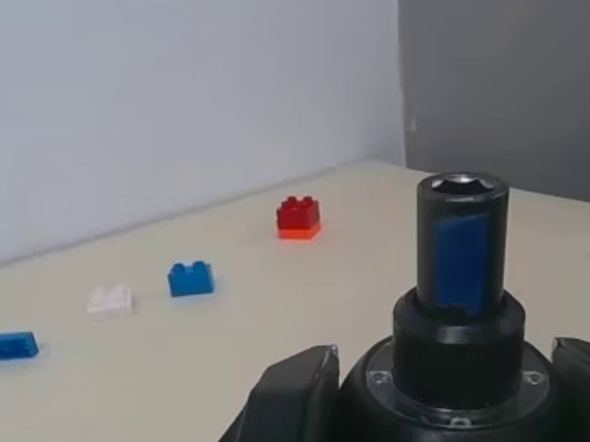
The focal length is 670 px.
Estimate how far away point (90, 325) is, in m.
0.448
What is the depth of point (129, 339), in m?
0.426
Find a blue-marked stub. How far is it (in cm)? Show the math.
Position in the image: (461, 237)
Endpoints: (461, 217), (461, 309)
Apparent size = 309 - 217 = 92 px
True size ~ 1.1 cm
Distance from the camera = focal length * true size / apparent size = 670 * 1.1 / 92 = 8.0 cm
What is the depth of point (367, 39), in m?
0.769
